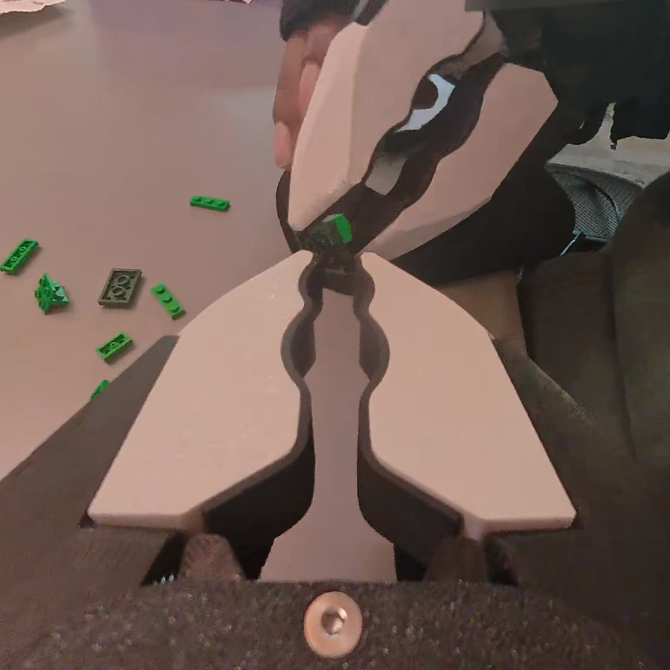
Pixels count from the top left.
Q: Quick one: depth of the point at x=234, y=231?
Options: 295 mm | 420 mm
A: 295 mm
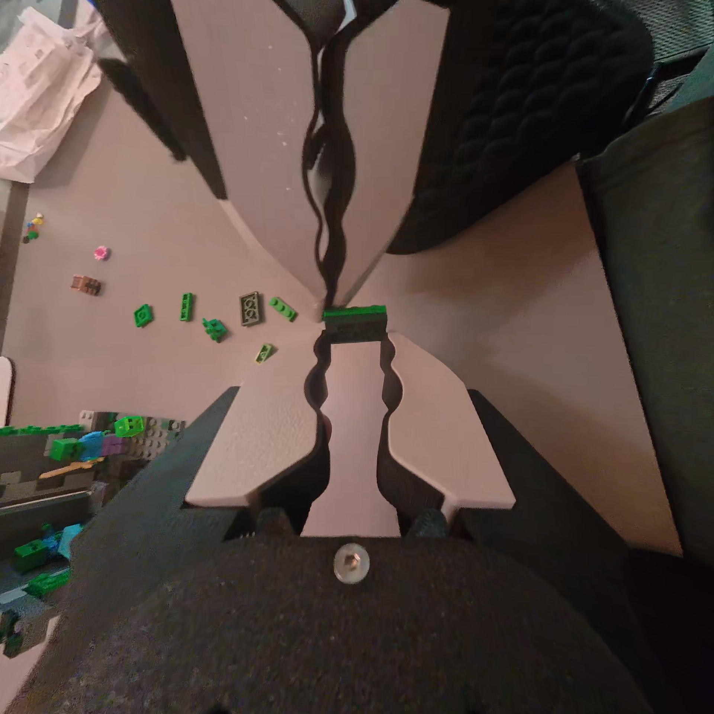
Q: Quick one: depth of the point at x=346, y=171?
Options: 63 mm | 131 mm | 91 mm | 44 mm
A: 91 mm
